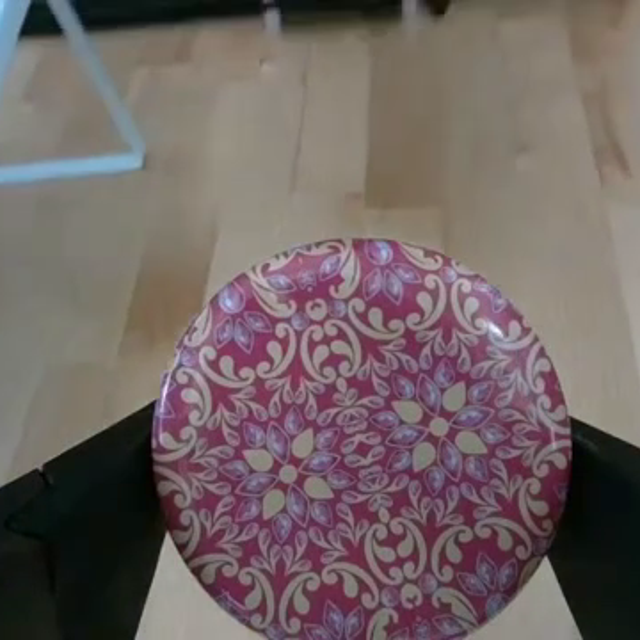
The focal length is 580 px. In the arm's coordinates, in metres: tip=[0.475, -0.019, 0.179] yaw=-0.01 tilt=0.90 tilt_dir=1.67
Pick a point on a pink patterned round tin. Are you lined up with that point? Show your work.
Pink patterned round tin: pixel (363, 436)
Where the gripper would land, going straight down: (346, 427)
Gap right in the picture ≈ 0.003 m
Gap up in the picture ≈ -0.011 m
Picture right, in the arm's axes = (cos(yaw), sin(yaw)) = (cos(-0.01), sin(-0.01)) = (1.000, -0.010)
Picture up, in the arm's axes = (-sin(yaw), cos(yaw)) = (0.010, 1.000)
Move = gap right · picture right + gap up · picture up = 0.003 · (1.000, -0.010) + (-0.011) · (0.010, 1.000) = (0.003, -0.011) m
Goal = tip + move = (0.475, -0.019) + (0.003, -0.011) = (0.478, -0.030) m
Length of the move = √(0.003² + (-0.011)²) = 0.011 m
Lined up (within 0.02 m)? 0.011 < 0.02, so yes
